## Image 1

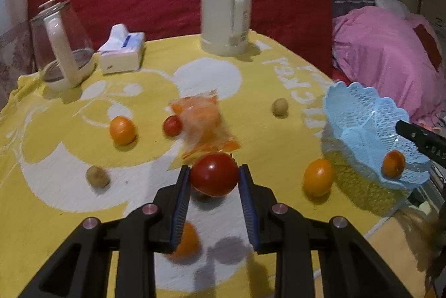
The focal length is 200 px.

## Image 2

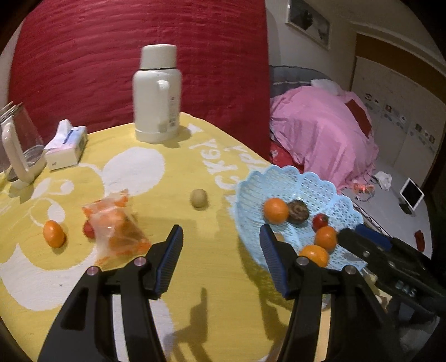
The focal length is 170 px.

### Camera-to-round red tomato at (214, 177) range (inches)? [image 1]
It's roughly 4.2 inches from the lens.

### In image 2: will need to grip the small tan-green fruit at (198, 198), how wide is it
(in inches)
Somewhere near 1.1 inches.

